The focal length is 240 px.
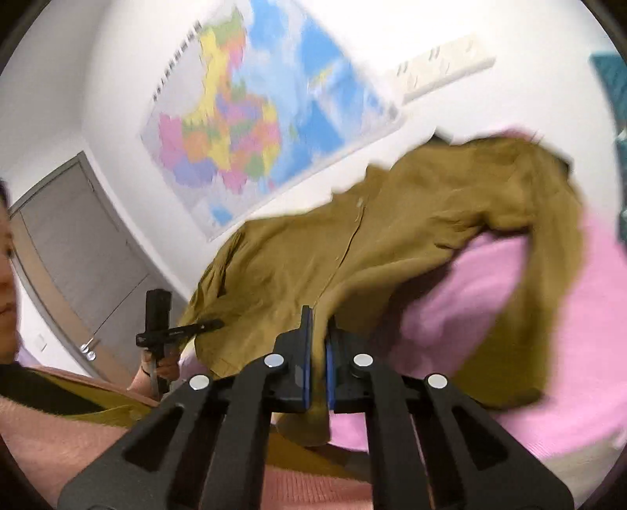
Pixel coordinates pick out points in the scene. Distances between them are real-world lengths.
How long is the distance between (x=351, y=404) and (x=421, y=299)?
19.5 cm

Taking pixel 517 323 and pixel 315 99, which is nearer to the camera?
pixel 517 323

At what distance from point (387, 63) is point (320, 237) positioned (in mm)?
420

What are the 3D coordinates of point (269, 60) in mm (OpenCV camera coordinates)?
(-114, -483, 453)

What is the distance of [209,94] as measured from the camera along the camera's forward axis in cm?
56.7

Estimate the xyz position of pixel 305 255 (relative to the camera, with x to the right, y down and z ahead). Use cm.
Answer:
(-2.0, 0.3, 50.7)

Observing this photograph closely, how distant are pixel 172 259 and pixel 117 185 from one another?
63.9cm

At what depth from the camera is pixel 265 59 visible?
453mm

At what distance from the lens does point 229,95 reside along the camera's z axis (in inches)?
21.72

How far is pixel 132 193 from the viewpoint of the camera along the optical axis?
1.097m

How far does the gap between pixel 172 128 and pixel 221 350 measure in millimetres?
800

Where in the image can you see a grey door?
[78,243]

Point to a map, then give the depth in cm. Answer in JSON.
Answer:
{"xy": [255, 133], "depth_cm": 60.9}

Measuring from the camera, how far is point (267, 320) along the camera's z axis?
1.304 feet

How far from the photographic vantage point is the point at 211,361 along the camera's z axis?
372mm

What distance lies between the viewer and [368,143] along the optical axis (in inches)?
20.27

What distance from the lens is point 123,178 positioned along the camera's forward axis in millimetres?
1052

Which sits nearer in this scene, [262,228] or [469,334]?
[469,334]

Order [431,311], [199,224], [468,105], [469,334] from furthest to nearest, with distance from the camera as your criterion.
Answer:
[199,224] > [468,105] > [431,311] > [469,334]
